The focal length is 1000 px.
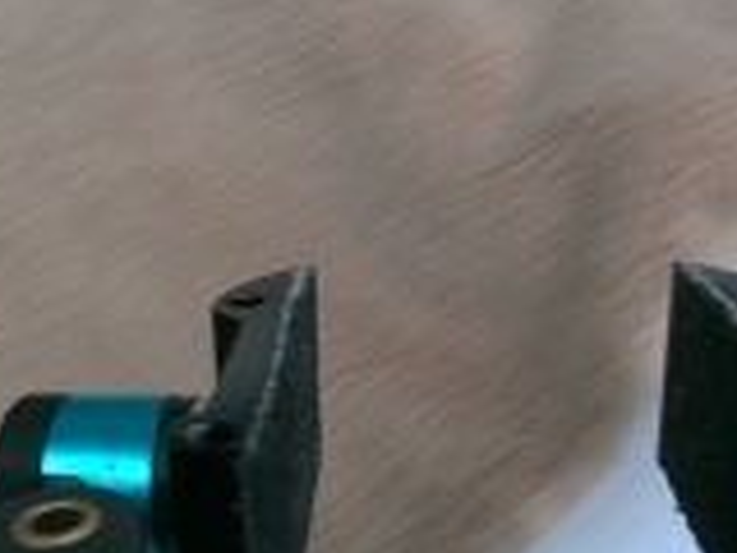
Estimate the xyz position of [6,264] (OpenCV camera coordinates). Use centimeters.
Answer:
(-7.6, -0.2, 21.3)

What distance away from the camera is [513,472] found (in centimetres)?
16.9

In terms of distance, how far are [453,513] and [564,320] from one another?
3.8 centimetres

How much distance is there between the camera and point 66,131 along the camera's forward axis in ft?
0.76

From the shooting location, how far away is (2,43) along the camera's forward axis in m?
0.25

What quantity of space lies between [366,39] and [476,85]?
36mm

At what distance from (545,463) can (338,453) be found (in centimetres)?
3.6

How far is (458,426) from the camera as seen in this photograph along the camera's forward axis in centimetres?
17.3

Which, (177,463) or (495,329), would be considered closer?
(177,463)

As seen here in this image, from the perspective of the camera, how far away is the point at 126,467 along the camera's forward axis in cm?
7.6

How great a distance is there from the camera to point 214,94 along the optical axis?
231mm

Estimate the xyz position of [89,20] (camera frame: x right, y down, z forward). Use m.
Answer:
(-0.069, -0.063, 0.252)

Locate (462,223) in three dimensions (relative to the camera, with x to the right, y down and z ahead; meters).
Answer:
(0.018, -0.010, 0.188)

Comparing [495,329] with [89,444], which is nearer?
[89,444]

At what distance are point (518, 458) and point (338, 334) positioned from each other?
0.04m

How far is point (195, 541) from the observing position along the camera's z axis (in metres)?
0.07

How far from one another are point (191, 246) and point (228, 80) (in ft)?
0.15

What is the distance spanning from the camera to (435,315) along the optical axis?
0.18 meters

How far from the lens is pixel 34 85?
0.795 ft
